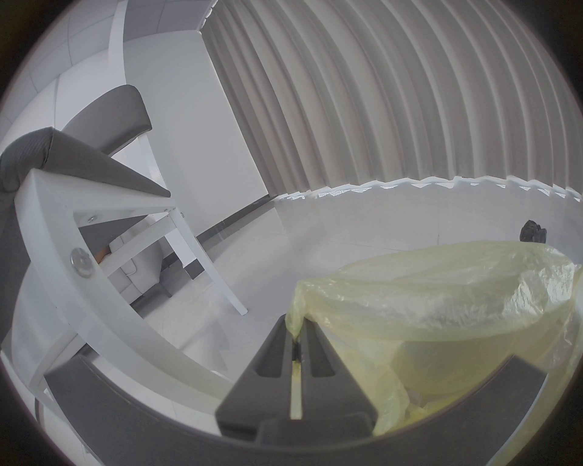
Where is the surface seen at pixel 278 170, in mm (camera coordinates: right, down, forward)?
(-144, -727, 1729)

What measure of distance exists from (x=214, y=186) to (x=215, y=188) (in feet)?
0.10

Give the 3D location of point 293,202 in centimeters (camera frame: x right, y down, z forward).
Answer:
(2.1, -30.2, 151.8)

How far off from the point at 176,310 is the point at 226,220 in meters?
1.20

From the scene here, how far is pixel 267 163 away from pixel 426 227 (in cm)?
166.6

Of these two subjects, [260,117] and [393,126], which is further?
[260,117]

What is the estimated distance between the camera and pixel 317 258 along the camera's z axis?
0.61 meters

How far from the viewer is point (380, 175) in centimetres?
99.7

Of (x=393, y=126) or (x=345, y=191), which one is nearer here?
(x=393, y=126)

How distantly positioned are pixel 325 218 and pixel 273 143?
1099 millimetres

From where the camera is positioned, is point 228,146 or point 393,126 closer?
point 393,126

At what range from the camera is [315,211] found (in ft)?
3.57

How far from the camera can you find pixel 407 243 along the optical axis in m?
0.47

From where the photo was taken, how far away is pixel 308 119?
1081 millimetres

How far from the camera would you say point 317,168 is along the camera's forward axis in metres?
1.36

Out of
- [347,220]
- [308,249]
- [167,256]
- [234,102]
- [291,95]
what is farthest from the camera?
[234,102]

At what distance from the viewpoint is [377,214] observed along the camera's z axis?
2.350ft

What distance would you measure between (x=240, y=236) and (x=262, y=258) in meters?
0.53

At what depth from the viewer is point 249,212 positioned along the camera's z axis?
1.86 m

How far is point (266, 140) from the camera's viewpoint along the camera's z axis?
4.945 ft

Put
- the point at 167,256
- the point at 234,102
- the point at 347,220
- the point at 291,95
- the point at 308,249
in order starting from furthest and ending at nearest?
the point at 234,102 > the point at 167,256 > the point at 291,95 > the point at 347,220 > the point at 308,249

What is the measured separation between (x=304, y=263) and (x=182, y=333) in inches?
22.55

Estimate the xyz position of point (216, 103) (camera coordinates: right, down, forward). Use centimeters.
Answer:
(-89.7, -158.0, 143.9)
